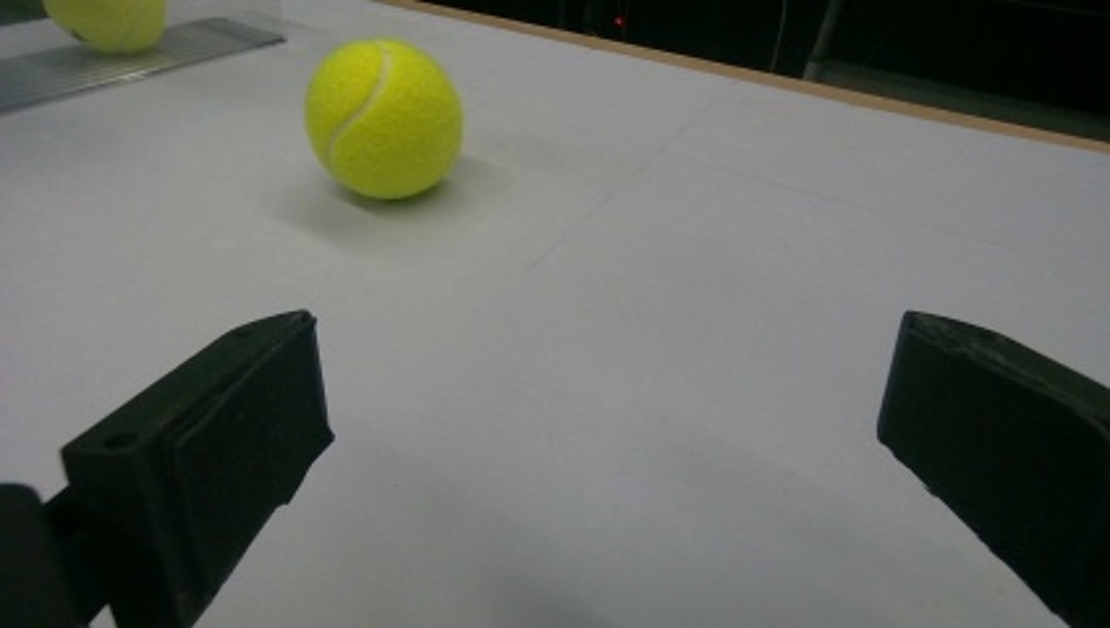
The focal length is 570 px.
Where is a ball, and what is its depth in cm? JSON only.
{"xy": [383, 108], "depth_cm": 22.0}
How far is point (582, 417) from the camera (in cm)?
17.1
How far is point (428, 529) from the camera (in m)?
0.14
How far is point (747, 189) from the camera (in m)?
0.28
